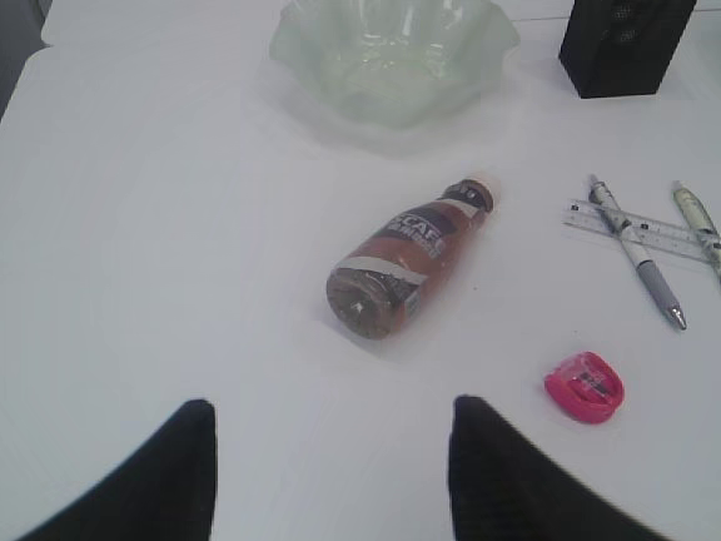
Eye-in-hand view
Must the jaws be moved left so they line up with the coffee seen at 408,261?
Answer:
no
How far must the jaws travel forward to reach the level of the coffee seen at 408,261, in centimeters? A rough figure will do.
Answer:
Roughly 26 cm.
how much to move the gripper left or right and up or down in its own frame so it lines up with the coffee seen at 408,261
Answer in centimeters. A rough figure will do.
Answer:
Right by 5 cm and down by 5 cm.
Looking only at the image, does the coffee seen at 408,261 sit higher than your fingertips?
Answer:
Yes.
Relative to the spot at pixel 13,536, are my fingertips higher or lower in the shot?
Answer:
Higher.
